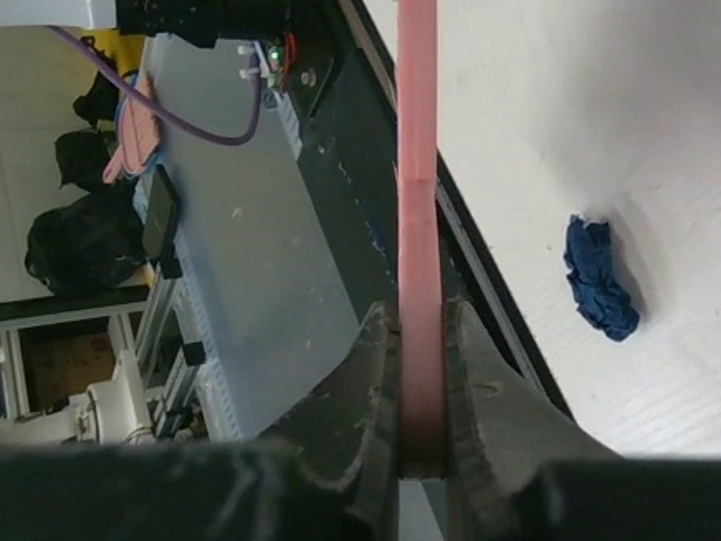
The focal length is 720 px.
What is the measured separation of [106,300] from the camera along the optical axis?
285.8 cm

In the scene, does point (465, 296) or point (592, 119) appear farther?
point (465, 296)

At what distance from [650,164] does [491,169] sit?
10.8cm

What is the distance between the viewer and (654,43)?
0.29 meters

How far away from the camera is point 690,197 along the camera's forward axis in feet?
0.93

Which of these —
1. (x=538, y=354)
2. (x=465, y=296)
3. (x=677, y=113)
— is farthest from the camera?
(x=465, y=296)

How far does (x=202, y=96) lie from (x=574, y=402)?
60.0 centimetres

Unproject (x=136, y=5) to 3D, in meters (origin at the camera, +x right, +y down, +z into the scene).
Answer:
(-0.156, -0.186, 0.509)

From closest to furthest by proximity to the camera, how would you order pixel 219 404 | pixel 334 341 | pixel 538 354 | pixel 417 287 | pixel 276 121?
pixel 417 287
pixel 538 354
pixel 334 341
pixel 276 121
pixel 219 404

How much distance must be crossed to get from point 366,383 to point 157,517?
0.215ft

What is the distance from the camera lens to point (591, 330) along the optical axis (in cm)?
34.4

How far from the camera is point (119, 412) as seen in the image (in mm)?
1115

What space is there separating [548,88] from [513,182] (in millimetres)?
55

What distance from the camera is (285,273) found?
666mm

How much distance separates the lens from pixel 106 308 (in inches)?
112.26

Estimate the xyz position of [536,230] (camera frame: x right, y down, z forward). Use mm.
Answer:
(93, -21, 368)

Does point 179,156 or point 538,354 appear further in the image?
point 179,156

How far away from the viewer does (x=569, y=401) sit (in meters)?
0.36

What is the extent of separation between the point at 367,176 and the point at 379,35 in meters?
0.10

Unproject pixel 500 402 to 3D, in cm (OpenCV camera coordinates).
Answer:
(1.8, 1.7, 9.0)

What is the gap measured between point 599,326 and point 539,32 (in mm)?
151

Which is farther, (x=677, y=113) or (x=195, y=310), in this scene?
(x=195, y=310)

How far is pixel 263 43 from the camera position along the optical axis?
603mm
